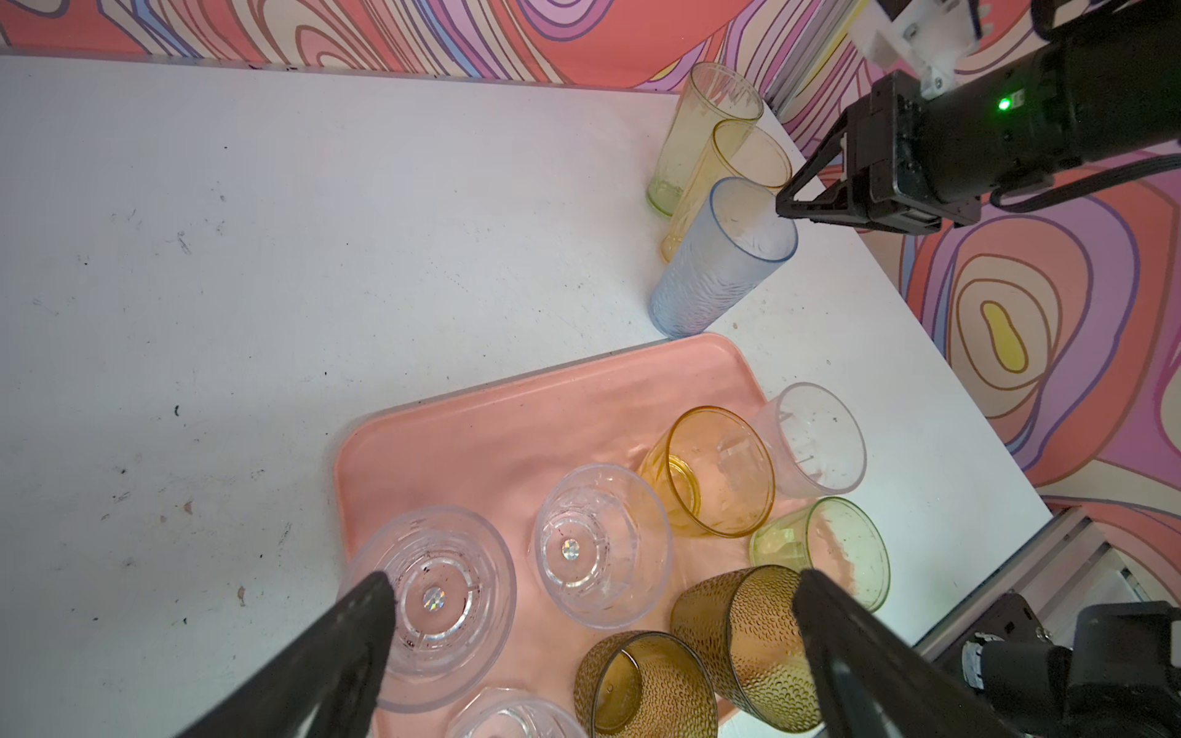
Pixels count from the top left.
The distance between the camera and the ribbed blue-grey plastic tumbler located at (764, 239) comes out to 37.8 cm.
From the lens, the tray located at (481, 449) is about 32.6 cm away.
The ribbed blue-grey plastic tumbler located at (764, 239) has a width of 7.1 cm.
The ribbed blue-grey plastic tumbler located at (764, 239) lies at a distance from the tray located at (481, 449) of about 30.1 cm.
